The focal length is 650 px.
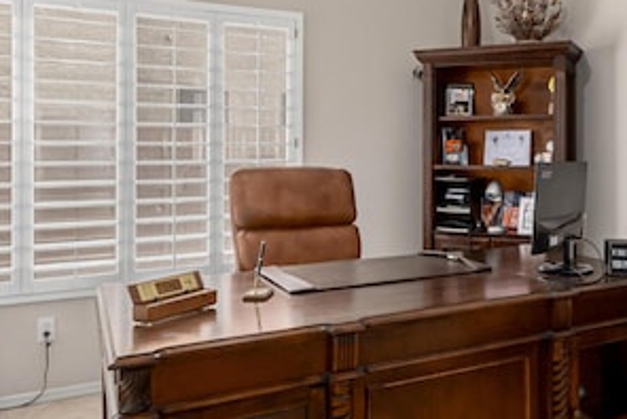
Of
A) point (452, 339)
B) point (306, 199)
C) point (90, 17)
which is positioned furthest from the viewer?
point (90, 17)

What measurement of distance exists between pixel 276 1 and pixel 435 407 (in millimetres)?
2747

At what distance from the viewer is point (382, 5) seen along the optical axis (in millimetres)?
4126

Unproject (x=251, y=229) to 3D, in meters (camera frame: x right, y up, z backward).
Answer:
(-0.24, -0.08, -2.83)

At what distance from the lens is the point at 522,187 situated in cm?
388

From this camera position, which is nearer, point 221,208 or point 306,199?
point 306,199

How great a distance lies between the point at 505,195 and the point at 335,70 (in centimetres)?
131

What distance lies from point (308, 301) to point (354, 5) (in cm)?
258

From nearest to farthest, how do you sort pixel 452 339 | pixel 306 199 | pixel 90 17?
pixel 452 339, pixel 306 199, pixel 90 17

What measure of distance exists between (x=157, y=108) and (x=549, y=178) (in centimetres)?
232

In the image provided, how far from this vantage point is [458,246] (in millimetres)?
3935

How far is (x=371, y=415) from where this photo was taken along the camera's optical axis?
1876 millimetres

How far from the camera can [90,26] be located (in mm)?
3612

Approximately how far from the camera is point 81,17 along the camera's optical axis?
360cm

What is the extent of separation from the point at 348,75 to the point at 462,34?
770mm

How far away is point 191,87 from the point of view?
378cm

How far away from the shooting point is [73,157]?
11.9 ft

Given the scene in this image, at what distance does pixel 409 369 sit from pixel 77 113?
2444mm

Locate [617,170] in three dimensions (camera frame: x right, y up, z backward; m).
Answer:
(1.72, 0.21, -3.45)

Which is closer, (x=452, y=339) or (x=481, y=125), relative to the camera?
(x=452, y=339)

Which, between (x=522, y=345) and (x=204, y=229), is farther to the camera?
(x=204, y=229)

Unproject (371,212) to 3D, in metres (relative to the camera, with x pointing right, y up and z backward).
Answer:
(0.38, -0.02, -4.20)

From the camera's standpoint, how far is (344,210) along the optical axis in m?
2.96
